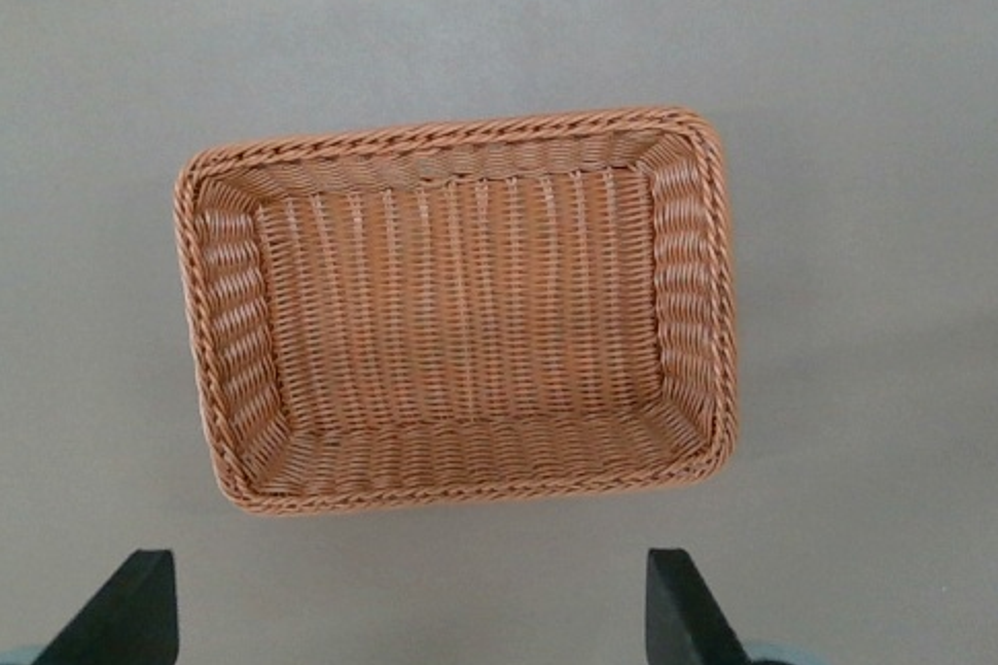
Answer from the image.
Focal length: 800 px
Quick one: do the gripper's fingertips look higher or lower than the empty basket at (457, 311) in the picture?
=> lower
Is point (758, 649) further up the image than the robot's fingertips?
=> no
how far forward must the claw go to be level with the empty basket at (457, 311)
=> 393 millimetres
